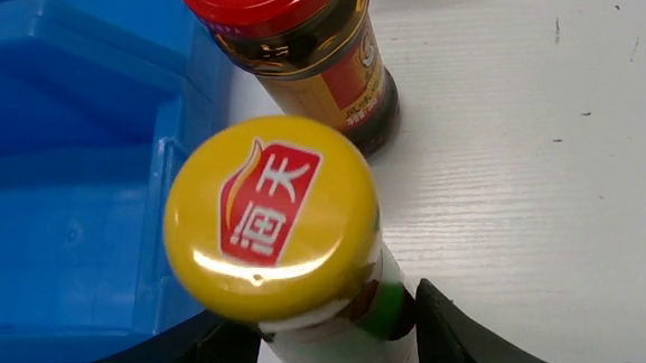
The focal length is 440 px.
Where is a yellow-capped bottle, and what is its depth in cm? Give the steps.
Position in the image: (274, 244)
Endpoints: (191, 293), (380, 232)
Span in pixels = sqrt((380 - 191)^2 + (293 - 232)^2) = 199 px
Physical span ≈ 3.6 cm
Distance from the camera = focal length * physical span / span in pixels = 440 * 3.6 / 199 = 8.0 cm
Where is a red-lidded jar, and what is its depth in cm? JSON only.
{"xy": [292, 24], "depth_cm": 14.7}
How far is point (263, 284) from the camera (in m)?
0.07
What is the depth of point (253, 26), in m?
0.14
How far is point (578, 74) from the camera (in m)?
0.25
